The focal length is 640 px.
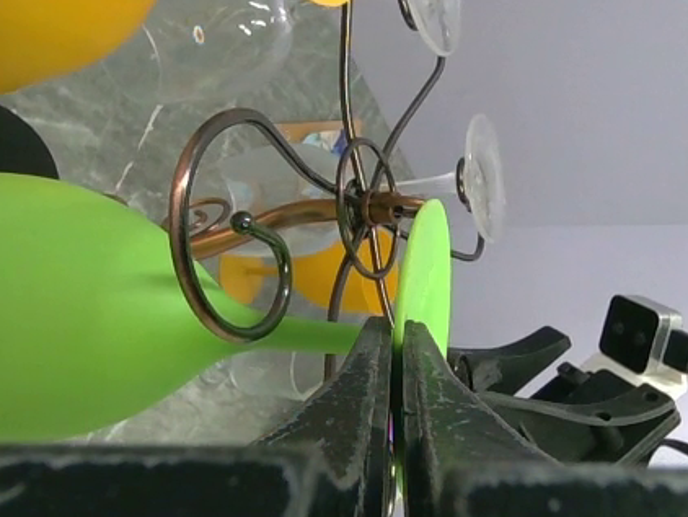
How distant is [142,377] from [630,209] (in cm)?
99.3

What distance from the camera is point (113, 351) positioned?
0.568 feet

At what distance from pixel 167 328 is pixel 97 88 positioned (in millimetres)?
416

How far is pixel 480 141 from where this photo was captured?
1.105ft

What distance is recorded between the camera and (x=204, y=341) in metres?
0.188

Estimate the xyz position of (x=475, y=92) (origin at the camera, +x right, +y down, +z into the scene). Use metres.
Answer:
(0.189, -0.239, 0.903)

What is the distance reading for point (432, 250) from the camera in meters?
0.162

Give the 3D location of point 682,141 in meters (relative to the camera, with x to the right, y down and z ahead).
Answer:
(0.477, -0.166, 0.856)

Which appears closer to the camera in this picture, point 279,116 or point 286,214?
point 286,214

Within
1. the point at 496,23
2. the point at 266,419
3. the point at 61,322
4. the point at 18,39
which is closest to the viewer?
the point at 61,322

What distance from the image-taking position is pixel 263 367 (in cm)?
72.3

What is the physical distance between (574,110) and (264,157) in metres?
0.453

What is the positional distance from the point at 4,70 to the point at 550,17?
0.665 meters

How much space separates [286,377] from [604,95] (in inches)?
21.96

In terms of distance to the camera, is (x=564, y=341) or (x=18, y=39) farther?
(x=564, y=341)

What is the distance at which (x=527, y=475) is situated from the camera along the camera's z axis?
33 millimetres

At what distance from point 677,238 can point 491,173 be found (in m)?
0.786

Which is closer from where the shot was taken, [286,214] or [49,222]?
[49,222]

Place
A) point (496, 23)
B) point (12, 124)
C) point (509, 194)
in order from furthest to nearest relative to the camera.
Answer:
point (509, 194), point (496, 23), point (12, 124)

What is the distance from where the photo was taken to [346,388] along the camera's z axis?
0.309ft

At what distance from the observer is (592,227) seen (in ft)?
3.515

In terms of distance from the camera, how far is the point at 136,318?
6.97 inches

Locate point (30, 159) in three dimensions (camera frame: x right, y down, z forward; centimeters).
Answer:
(-21.8, -6.9, 46.5)
